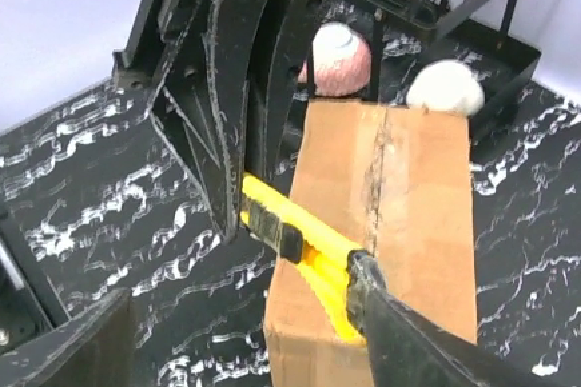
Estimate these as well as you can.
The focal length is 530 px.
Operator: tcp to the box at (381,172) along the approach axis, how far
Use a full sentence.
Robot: In the gripper's forward direction, the gap from the tips to the box at (381,172) measures 246 millimeters.
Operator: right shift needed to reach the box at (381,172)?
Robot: yes
